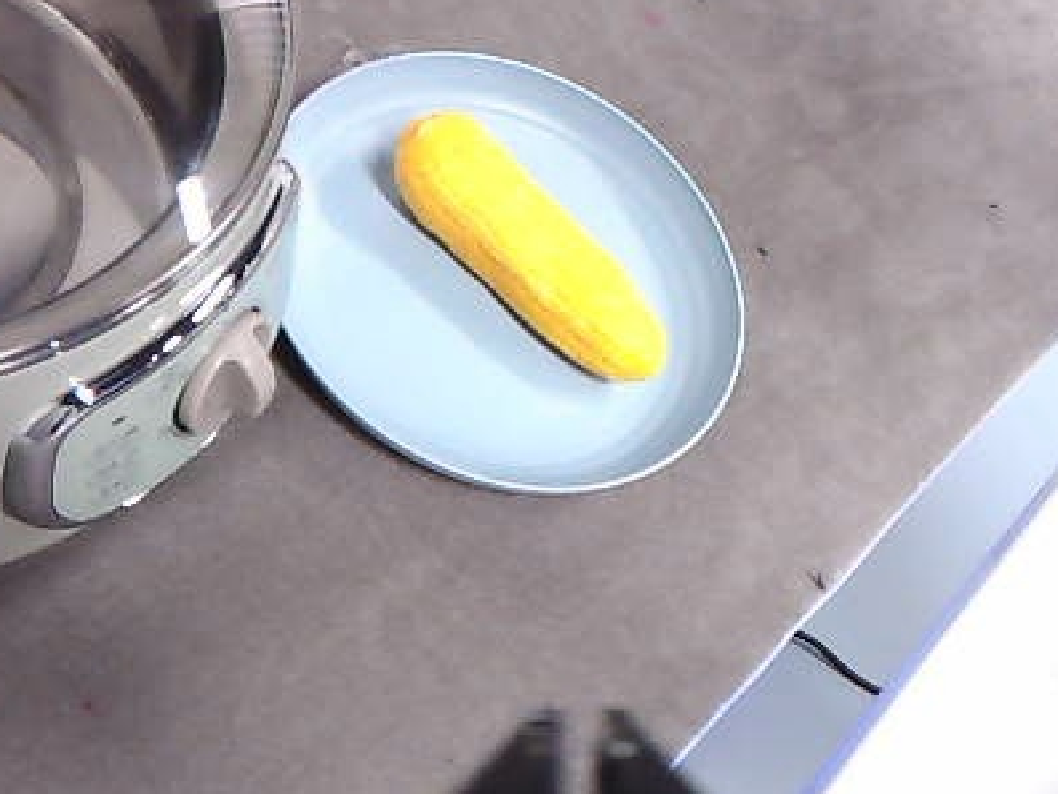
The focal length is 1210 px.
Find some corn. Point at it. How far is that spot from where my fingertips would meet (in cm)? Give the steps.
Where the fingertips would meet: pixel (578, 749), depth ≈ 13.3 cm
Corn: pixel (467, 190), depth ≈ 47.0 cm
Forward = object depth - fingertip depth = 47.0 - 13.3 = 33.7 cm
Right of the fingertips ≈ -4.3 cm
Down from the fingertips ≈ -14.9 cm
Total distance = √(forward² + right² + down²) = √(33.7² + (-4.3)² + (-14.9)²) = 37.1 cm
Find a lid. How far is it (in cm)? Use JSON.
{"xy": [1, 83], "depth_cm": 40.0}
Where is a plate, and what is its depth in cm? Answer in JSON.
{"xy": [409, 342], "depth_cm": 46.3}
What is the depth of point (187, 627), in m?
0.40
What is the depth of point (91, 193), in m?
0.40
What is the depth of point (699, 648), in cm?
46.0
